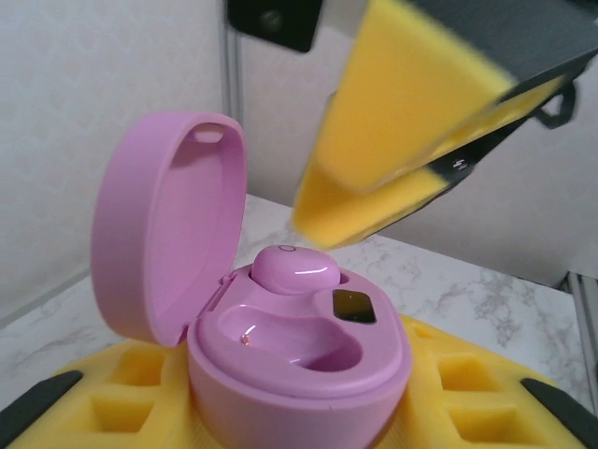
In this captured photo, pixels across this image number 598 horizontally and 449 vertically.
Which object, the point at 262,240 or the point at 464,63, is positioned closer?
the point at 464,63

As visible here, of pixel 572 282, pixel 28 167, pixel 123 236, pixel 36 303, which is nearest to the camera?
pixel 123 236

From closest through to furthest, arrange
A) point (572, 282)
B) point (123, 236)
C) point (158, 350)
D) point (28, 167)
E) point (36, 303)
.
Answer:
1. point (123, 236)
2. point (158, 350)
3. point (28, 167)
4. point (36, 303)
5. point (572, 282)

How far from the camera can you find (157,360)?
0.07 m

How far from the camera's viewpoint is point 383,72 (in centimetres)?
7.4

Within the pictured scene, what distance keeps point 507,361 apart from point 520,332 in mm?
556

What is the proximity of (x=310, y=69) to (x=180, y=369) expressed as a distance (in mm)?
734

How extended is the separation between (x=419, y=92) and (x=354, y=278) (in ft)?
0.15

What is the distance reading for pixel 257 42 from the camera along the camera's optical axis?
742 mm

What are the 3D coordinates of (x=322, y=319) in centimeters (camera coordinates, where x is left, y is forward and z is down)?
(-0.5, 6.9, 1.8)

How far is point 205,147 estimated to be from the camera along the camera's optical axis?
0.264 ft

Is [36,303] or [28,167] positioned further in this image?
[36,303]

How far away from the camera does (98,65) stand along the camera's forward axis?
53.0cm

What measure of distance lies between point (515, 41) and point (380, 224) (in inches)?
2.67

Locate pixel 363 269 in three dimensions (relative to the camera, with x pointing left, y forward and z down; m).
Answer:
(-0.114, 0.629, 0.079)

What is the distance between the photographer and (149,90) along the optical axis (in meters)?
0.62

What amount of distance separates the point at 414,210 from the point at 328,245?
42mm

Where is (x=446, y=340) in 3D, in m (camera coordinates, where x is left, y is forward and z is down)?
(-0.030, 0.072, 0.023)

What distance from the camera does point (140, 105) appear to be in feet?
2.03

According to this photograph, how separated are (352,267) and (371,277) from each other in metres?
0.04

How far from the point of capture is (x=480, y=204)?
67.5 cm

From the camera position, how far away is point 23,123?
46.5cm

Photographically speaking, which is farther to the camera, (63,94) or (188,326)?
(63,94)
